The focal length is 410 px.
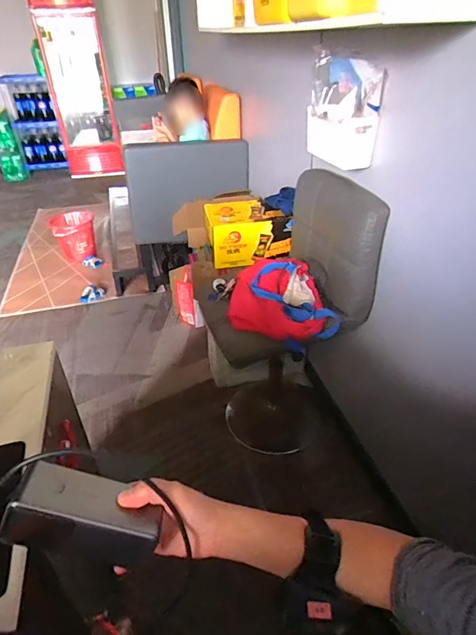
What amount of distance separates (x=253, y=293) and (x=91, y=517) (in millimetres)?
874

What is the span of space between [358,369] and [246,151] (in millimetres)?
1090

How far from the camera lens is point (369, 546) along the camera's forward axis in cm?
43.7

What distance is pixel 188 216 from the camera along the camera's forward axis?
5.685 ft

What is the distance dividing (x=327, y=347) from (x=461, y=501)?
1.670ft

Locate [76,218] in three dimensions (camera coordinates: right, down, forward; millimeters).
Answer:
(-907, -557, 2326)

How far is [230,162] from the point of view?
5.813 ft

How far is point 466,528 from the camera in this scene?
1.048 metres

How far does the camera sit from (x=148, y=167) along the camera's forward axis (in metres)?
1.788

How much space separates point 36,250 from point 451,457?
2335 mm

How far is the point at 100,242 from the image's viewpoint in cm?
264.4

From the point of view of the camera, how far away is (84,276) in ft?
7.417

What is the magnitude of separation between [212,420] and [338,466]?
566 millimetres

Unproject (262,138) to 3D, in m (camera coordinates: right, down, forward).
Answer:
(0.097, -0.702, 1.621)

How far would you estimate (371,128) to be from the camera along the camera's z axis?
0.927 m

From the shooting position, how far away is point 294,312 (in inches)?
43.68

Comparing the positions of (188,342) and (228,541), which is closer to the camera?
(228,541)

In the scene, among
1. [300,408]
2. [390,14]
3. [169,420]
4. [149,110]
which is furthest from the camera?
[149,110]

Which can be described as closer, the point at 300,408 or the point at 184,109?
the point at 300,408

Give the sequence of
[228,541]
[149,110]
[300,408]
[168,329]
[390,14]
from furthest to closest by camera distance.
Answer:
[149,110]
[168,329]
[300,408]
[390,14]
[228,541]

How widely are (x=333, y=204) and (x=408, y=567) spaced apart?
0.890 metres

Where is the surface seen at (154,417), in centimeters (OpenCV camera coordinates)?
(-33.3, 39.6, 164.6)

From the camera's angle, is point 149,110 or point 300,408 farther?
point 149,110
